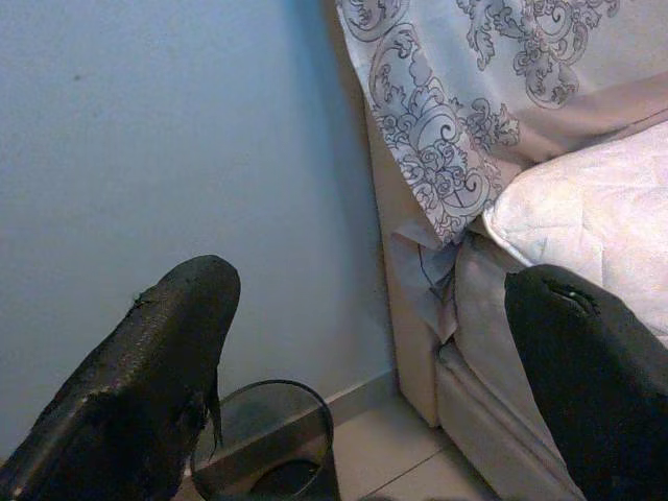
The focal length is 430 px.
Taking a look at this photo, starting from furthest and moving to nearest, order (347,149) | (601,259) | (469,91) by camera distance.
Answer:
(347,149) → (469,91) → (601,259)

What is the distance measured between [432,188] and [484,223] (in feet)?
0.30

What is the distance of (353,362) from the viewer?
3.106ft

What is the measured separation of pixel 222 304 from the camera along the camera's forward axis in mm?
91

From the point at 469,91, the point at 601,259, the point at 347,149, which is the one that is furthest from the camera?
the point at 347,149

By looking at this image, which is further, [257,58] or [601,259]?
[257,58]

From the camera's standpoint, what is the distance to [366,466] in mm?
889

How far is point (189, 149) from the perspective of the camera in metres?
0.64

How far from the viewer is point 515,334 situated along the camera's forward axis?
0.10 m

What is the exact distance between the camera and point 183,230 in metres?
0.69

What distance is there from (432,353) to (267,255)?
364 mm

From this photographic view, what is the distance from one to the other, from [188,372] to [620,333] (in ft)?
0.24

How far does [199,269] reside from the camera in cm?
8.8

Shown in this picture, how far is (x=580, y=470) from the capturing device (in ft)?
0.24

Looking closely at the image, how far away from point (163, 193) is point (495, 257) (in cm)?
49.7

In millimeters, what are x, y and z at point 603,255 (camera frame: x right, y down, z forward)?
(308, 1, 498)

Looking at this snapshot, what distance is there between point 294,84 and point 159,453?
66.1 cm

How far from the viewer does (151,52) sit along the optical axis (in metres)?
0.57

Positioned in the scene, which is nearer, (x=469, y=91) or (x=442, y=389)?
(x=469, y=91)

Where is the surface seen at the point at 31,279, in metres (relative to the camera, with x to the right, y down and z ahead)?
(-0.447, 0.036, 0.623)

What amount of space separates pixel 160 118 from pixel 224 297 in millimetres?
597

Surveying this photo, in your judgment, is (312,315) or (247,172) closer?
(247,172)

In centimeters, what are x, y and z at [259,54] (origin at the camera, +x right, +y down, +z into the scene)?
(-11.5, -29.0, 62.2)
